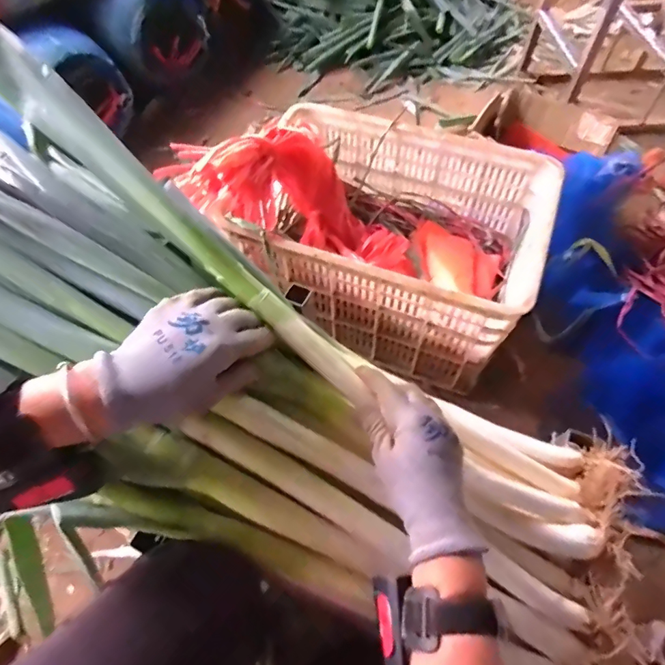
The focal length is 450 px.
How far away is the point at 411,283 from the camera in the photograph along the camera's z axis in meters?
0.656

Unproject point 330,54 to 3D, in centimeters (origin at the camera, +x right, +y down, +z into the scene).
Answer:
(-0.7, -86.4, 140.2)

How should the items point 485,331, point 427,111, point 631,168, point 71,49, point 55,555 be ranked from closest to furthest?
point 485,331 < point 55,555 < point 631,168 < point 71,49 < point 427,111

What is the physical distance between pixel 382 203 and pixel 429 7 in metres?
0.878

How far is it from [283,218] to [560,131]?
70.9cm

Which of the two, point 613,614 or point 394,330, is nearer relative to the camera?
point 613,614

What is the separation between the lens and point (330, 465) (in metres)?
0.405

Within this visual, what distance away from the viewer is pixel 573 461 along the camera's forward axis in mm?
475

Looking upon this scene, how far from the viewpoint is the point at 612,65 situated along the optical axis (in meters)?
1.367

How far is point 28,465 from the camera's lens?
0.988 ft

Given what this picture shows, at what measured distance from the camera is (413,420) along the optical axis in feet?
1.176

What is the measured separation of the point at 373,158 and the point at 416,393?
620 mm

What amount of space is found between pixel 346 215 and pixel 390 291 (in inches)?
8.60

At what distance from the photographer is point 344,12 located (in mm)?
1390

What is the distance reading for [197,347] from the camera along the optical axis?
321 millimetres

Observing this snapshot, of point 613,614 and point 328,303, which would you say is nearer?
point 613,614

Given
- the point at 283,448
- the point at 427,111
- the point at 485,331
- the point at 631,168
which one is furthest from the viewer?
the point at 427,111

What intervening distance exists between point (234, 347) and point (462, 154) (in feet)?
2.192

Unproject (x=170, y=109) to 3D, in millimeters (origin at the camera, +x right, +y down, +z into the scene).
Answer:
(-480, -660, 1329)

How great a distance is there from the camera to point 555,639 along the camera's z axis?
0.385 metres

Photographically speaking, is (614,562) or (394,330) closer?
(614,562)

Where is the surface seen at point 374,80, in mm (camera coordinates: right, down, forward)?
(132, -788, 1411)

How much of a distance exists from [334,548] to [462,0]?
172.9 centimetres
